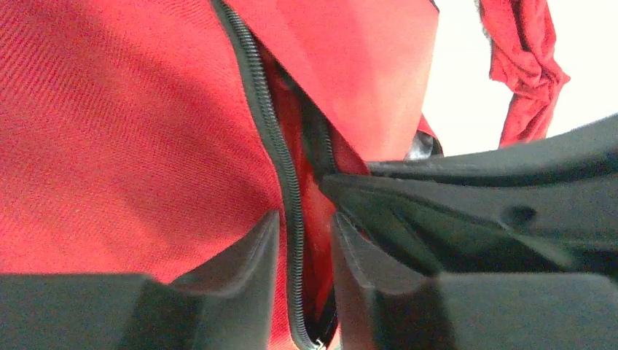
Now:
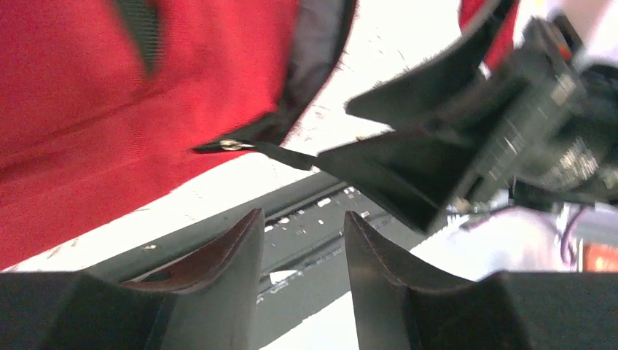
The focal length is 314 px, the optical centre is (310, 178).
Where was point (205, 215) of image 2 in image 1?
hidden
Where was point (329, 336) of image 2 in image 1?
out of view
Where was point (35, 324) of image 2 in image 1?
on the gripper
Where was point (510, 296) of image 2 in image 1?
on the gripper
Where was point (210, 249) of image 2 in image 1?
on the gripper
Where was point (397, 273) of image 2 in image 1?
on the gripper
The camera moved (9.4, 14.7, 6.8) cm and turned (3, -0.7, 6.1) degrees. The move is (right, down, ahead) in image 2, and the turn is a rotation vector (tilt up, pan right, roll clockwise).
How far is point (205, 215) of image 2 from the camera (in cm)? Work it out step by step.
In image 1: hidden, so can't triangulate
Depth ≈ 27.8 cm
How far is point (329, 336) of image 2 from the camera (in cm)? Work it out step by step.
In image 1: out of view, so can't triangulate
Depth ≈ 36.3 cm
